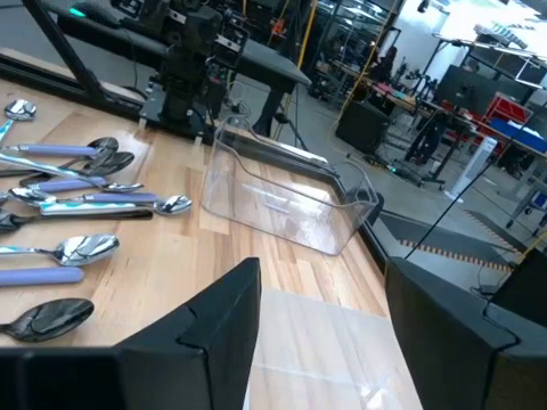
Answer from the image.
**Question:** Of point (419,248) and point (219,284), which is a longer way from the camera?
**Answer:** Point (419,248).

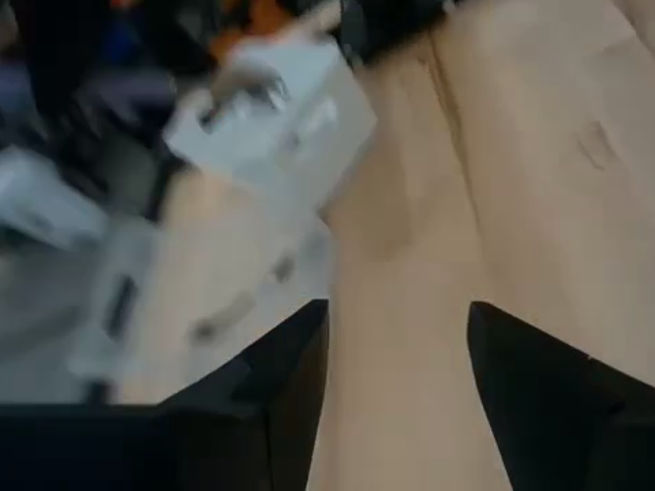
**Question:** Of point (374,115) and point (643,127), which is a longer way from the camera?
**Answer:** Point (374,115).

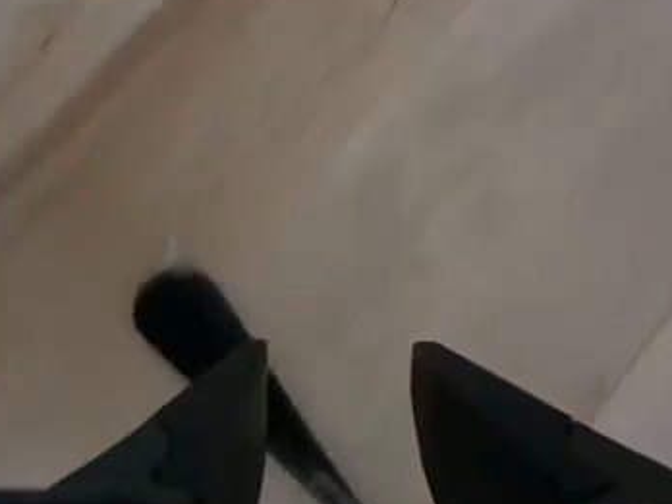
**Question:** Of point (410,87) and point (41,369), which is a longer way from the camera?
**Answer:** Point (410,87).

